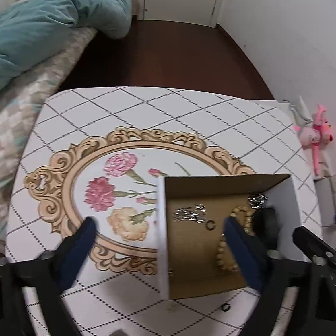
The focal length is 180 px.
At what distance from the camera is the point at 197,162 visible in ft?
0.851

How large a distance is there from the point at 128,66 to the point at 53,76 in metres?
0.823

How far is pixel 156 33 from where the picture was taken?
1307 mm

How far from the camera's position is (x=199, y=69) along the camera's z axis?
108.6cm

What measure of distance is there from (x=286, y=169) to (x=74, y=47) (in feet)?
2.172

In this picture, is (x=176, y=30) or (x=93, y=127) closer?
(x=93, y=127)

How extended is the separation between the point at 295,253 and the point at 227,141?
0.207 m

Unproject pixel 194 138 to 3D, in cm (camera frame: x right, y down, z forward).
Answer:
(4.3, -4.8, 27.8)

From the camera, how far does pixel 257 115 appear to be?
0.326 metres

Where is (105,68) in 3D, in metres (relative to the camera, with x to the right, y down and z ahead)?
(-0.404, -0.663, 0.984)

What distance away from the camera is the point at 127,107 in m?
0.289

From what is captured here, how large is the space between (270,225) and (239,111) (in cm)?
22.7

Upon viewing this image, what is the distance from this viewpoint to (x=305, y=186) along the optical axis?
271 mm

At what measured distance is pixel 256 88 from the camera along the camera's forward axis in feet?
3.632

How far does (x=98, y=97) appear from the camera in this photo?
292 mm

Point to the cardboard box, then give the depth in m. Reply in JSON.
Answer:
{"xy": [162, 233], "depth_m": 0.145}

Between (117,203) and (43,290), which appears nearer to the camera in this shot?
(43,290)

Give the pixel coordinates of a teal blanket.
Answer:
(14,45)

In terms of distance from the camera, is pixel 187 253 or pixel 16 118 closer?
pixel 187 253
